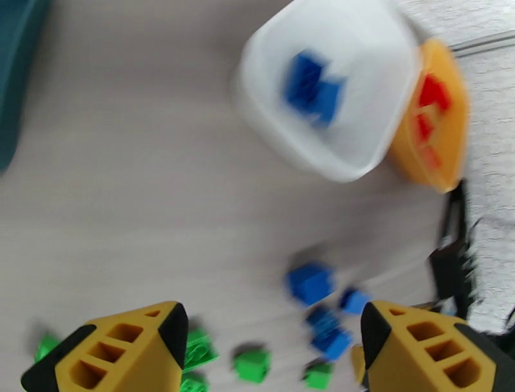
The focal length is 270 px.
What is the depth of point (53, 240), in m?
0.175
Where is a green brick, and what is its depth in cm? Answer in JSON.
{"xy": [317, 377], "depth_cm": 28.4}
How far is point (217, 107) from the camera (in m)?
0.242
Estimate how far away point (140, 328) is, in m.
0.066
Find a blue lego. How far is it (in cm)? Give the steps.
Position in the image: (309, 282)
Edges: (291, 292), (331, 272)
Apparent size = sqrt((331 - 291)^2 + (292 - 272)^2) = 45 px
Physical size ≈ 4.7 cm
Depth = focal length * physical size / apparent size = 270 * 4.7 / 45 = 28.2 cm
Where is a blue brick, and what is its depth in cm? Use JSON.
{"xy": [337, 342], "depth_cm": 28.1}
